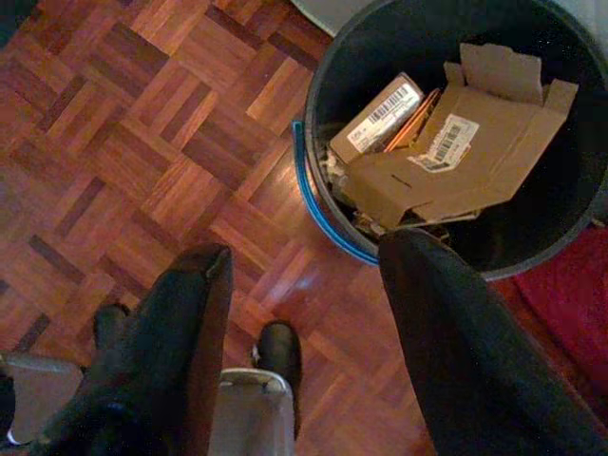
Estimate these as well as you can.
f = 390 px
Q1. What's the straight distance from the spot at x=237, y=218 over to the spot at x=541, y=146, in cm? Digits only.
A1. 46.3

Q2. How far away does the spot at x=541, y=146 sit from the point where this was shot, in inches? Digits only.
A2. 15.0

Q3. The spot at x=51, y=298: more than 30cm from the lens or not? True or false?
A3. true

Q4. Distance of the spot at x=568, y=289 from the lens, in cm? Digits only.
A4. 55.2

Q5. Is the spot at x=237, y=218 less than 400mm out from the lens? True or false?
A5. false

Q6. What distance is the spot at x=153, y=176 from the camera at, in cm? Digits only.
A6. 68.4

